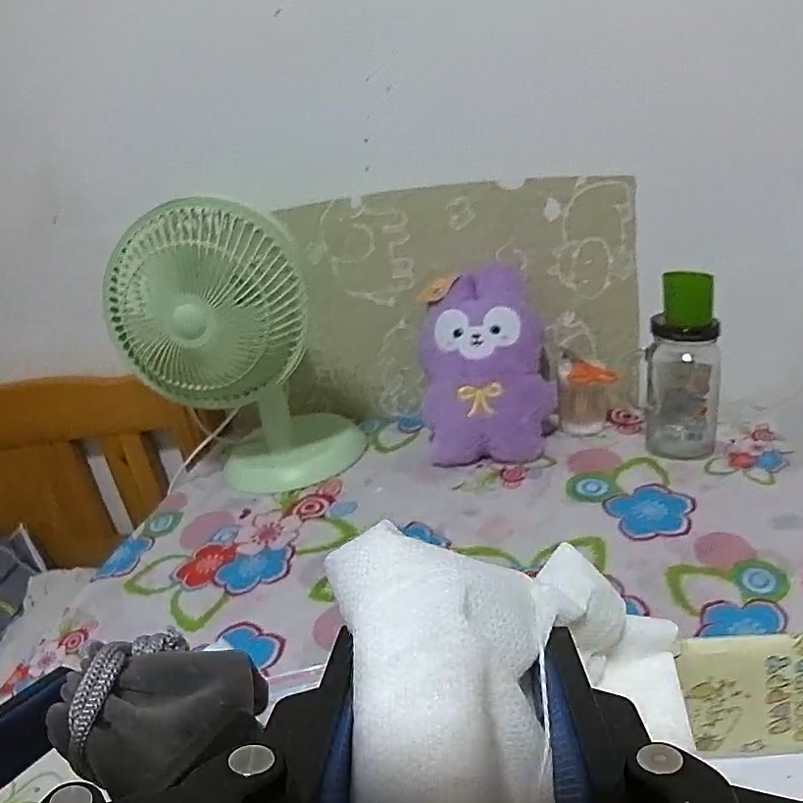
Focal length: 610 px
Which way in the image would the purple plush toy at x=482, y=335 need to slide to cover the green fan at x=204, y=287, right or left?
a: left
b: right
a
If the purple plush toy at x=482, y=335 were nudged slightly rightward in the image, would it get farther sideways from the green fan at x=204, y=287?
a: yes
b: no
a
